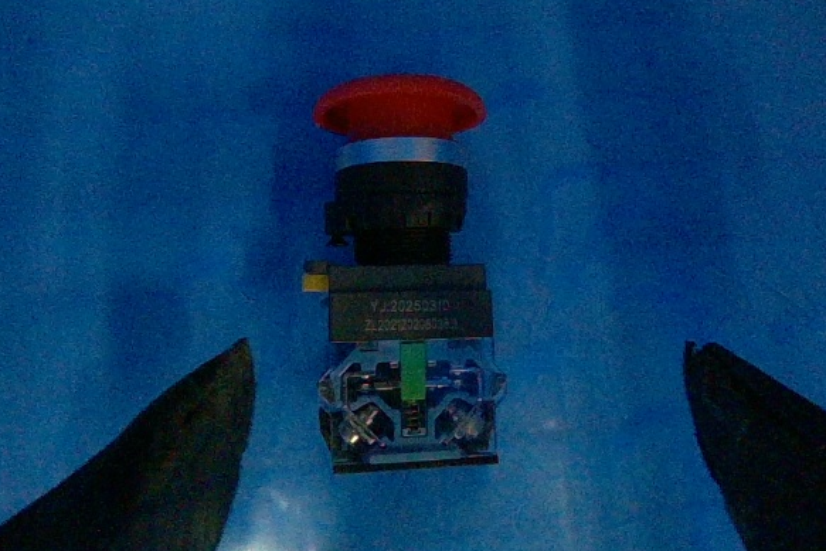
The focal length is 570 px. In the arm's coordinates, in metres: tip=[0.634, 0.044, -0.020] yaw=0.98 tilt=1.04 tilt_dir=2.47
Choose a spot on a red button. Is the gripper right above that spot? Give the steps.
Red button: pixel (403, 272)
Spot straight below the gripper: (443, 389)
Error right in the image ≈ -0.010 m
Error up in the image ≈ 0.021 m
Image right, in the arm's axes = (cos(yaw), sin(yaw)) = (cos(0.98), sin(0.98)) = (0.557, 0.830)
Image up, in the arm's axes = (-sin(yaw), cos(yaw)) = (-0.830, 0.557)
Move = error right × image right + error up × image up = -0.010 × (0.557, 0.830) + 0.021 × (-0.830, 0.557) = (-0.023, 0.003) m
Target = tip + move = (0.634, 0.044) + (-0.023, 0.003) = (0.611, 0.047) m
Length of the move = √((-0.023)² + 0.003²) = 0.023 m
Lined up (within 0.02 m)? 0.023 ≥ 0.02, so no
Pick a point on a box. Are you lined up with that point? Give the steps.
Box: pixel (136, 102)
Spot straight below the gripper: (443, 389)
Error right in the image ≈ -0.083 m
Error up in the image ≈ 0.075 m
Image right, in the arm's axes = (cos(yaw), sin(yaw)) = (cos(0.98), sin(0.98)) = (0.557, 0.830)
Image up, in the arm's axes = (-sin(yaw), cos(yaw)) = (-0.830, 0.557)
Move = error right × image right + error up × image up = -0.083 × (0.557, 0.830) + 0.075 × (-0.830, 0.557) = (-0.108, -0.027) m
Target = tip + move = (0.634, 0.044) + (-0.108, -0.027) = (0.526, 0.017) m
Length of the move = √((-0.108)² + (-0.027)²) = 0.111 m
Lined up (within 0.02 m)? 0.111 ≥ 0.02, so no
